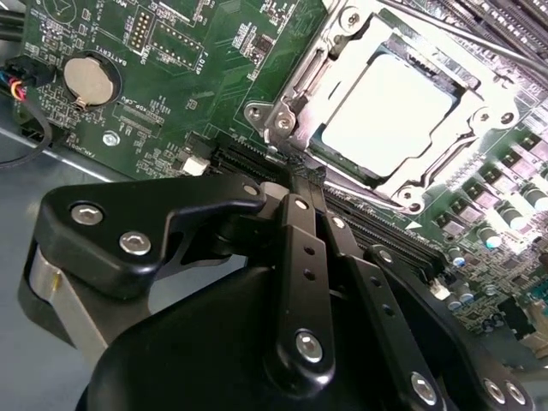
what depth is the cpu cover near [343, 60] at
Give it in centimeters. 12.9 cm.
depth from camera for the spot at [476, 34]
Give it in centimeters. 12.6 cm.
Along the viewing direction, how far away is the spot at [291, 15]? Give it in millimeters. 127 mm.
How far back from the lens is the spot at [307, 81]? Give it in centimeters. 13.5 cm.
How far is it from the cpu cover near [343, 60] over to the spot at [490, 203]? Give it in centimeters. 10.1 cm.
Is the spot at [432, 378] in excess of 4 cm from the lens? Yes.
